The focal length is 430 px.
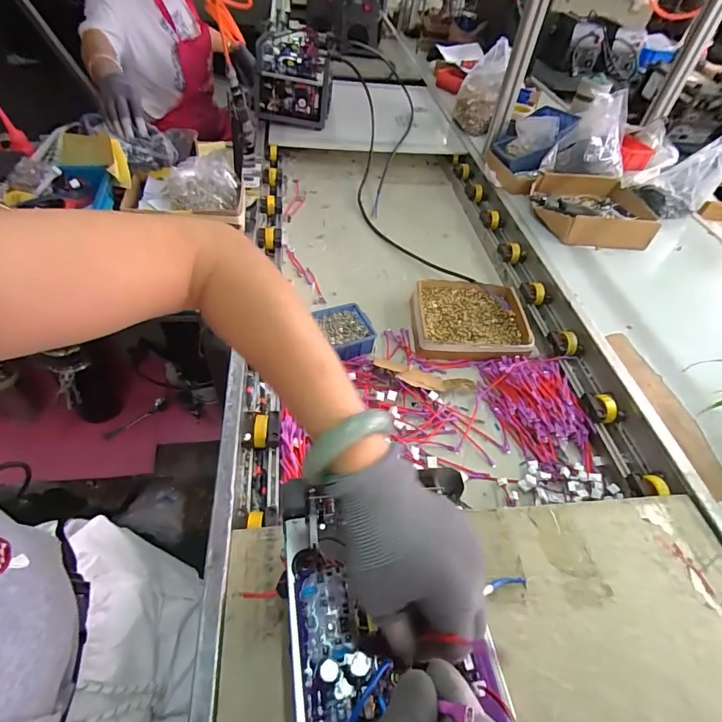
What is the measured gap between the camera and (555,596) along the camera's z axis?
487 mm

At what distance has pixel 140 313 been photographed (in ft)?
0.91

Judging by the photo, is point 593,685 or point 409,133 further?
point 409,133

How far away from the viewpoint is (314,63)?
4.334 feet

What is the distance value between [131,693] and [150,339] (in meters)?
0.71

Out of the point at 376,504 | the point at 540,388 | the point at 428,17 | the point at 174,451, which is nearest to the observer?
the point at 376,504

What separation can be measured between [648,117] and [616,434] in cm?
101.7

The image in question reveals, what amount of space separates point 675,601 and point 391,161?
1.27 metres

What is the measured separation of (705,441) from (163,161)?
1.11 m

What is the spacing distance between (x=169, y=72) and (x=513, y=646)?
5.584ft

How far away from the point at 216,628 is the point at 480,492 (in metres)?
0.40

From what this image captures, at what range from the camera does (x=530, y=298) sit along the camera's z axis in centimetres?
90.9

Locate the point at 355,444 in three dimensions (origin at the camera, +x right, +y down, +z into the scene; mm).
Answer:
(-3, 53, 274)

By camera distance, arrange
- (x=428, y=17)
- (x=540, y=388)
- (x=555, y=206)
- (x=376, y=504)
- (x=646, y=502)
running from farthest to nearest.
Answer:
(x=428, y=17), (x=555, y=206), (x=540, y=388), (x=646, y=502), (x=376, y=504)

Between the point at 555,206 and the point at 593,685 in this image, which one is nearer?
the point at 593,685

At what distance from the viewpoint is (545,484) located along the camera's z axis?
0.65 meters

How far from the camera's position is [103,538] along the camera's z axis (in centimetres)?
51.3

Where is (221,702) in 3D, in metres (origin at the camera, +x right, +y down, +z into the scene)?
(-0.131, 0.319, 0.405)

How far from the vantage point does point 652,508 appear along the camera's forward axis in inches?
22.14

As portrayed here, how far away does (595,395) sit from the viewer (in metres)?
0.72

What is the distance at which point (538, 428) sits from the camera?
70.0 cm

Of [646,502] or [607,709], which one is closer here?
[607,709]

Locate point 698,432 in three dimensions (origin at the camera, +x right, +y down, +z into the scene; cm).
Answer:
(50.6, 10.7, 65.1)
